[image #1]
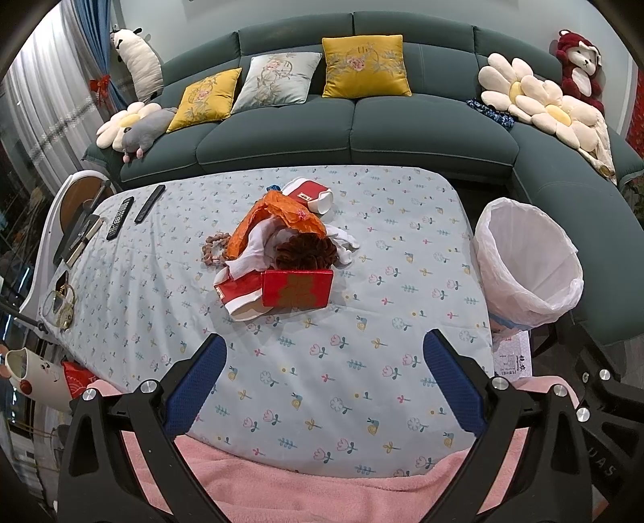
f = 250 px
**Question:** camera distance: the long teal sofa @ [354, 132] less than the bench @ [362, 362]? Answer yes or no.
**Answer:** No.

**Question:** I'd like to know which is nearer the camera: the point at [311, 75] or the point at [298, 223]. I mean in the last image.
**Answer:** The point at [298, 223].

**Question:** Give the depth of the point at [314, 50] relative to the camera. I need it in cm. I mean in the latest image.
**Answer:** 101.2 centimetres.

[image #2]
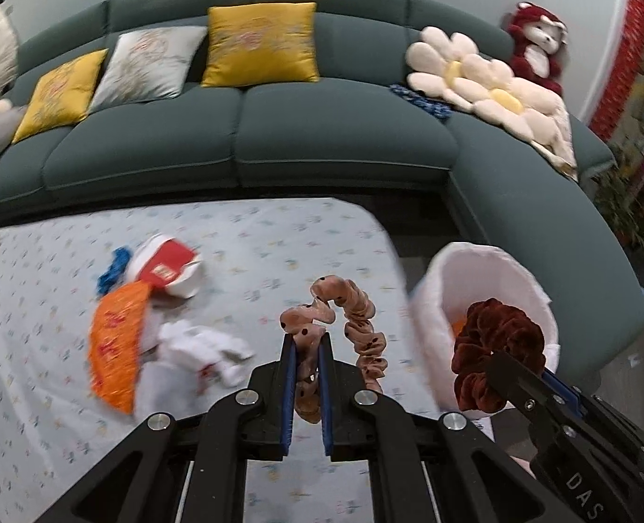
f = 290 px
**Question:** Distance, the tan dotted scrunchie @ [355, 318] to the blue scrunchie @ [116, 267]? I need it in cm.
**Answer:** 35.0 centimetres.

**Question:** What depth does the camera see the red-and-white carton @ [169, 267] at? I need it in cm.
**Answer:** 32.4 centimetres.

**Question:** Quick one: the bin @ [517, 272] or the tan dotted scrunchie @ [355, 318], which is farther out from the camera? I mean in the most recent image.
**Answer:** The bin.

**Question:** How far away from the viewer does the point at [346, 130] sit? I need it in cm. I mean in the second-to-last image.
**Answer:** 85.1 centimetres.

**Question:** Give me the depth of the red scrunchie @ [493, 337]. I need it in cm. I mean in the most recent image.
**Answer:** 13.5 centimetres.

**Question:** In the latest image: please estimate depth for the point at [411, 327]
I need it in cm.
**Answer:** 34.5 centimetres.

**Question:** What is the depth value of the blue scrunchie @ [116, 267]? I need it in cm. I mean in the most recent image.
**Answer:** 32.5 centimetres.

